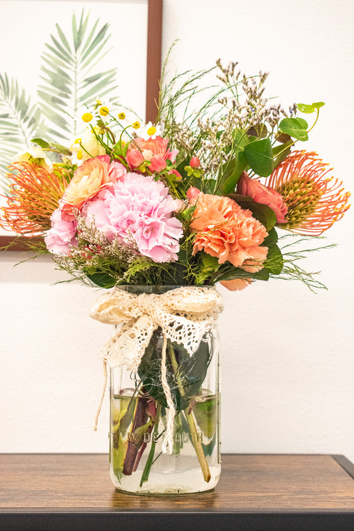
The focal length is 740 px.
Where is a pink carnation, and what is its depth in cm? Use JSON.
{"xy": [138, 216], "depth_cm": 57.2}
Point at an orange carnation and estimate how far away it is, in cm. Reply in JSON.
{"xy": [227, 231], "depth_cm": 58.2}
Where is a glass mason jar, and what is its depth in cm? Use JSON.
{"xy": [151, 419], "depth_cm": 63.2}
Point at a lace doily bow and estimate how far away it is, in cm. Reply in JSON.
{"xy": [145, 319], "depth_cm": 62.3}
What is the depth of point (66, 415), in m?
0.796
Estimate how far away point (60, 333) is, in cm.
80.2
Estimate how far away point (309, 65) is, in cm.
81.5
